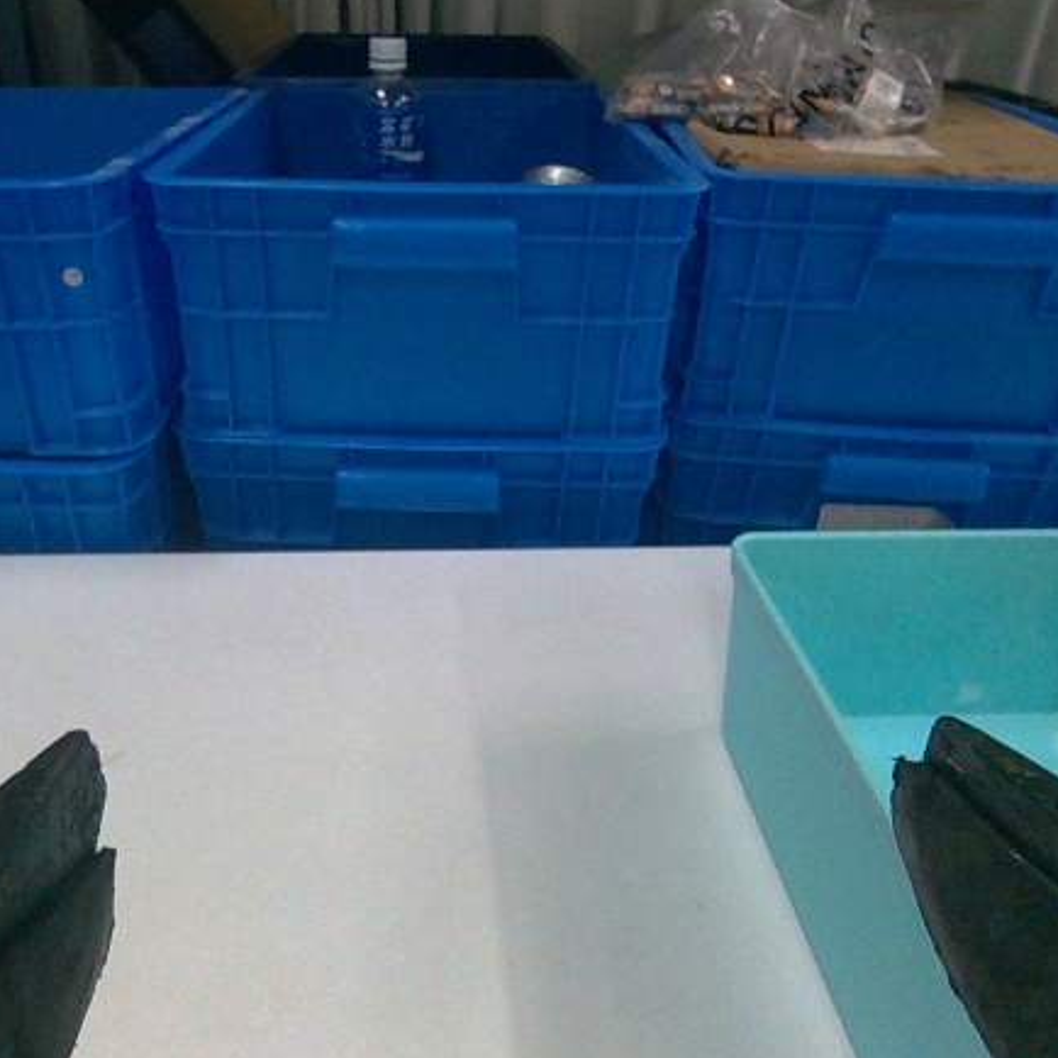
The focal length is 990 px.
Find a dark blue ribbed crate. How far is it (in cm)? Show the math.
Position in the image: (861, 301)
Edge pixels: (906, 425), (928, 182)
Apparent size = √((928 - 906)² + (425 - 182)²) = 244 px
True size ≈ 15.5 cm
Depth = focal length × true size / apparent size = 990 × 15.5 / 244 = 62.9 cm
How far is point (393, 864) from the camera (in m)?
0.40
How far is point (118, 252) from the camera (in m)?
0.55
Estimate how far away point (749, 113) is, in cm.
74.2
